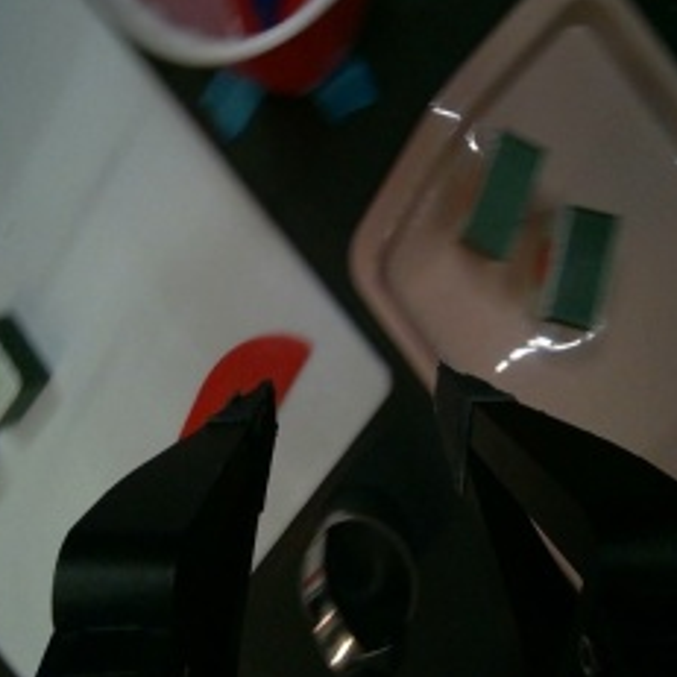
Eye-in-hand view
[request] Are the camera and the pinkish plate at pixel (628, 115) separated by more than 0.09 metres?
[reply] Yep
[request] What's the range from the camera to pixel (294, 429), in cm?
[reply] That's 24.4 centimetres.
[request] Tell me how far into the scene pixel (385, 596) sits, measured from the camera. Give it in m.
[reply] Roughly 0.242 metres from the viewpoint.
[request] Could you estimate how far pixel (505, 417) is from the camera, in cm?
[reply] I'd say 10.7 centimetres.
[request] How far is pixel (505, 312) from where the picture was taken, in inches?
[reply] Depth: 8.8 inches.
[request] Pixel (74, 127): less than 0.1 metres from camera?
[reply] Nope
